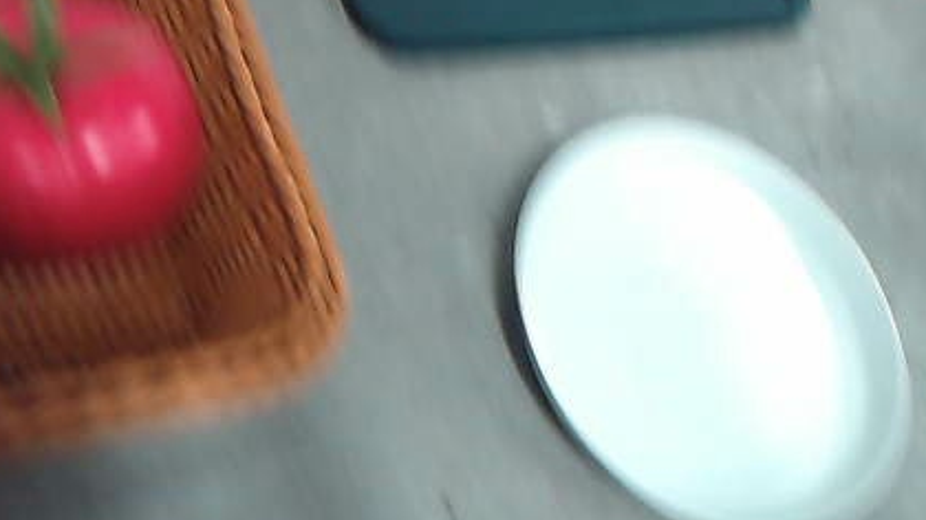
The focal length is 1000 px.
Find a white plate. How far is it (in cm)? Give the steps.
Position in the image: (711, 329)
Endpoints: (546, 166), (878, 498)
Apparent size = sqrt((878 - 546)^2 + (498 - 166)^2) = 470 px
Real size: about 20.0 cm
Distance from the camera = focal length * real size / apparent size = 1000 * 20.0 / 470 = 42.6 cm
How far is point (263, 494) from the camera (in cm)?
32.7
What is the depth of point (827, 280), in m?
0.466
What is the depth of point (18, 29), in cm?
27.0
